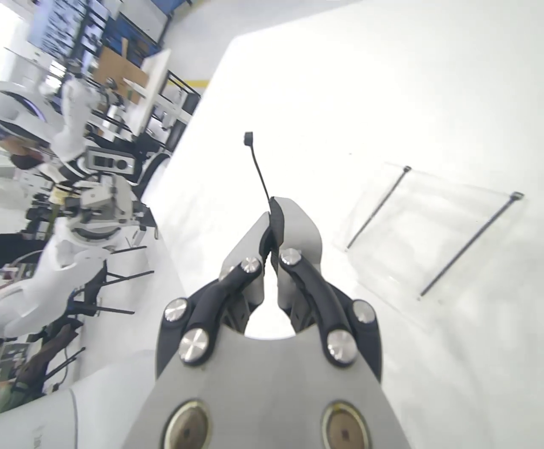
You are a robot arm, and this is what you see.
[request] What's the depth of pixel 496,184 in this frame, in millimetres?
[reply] That's 159 millimetres.
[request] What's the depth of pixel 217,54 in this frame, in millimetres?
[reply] That's 2182 millimetres.
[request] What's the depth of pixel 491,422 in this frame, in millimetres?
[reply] That's 128 millimetres.
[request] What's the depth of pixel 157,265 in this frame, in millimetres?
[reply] That's 1968 millimetres.
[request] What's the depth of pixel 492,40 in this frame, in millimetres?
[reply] That's 179 millimetres.
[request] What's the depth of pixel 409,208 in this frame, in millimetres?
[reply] That's 191 millimetres.
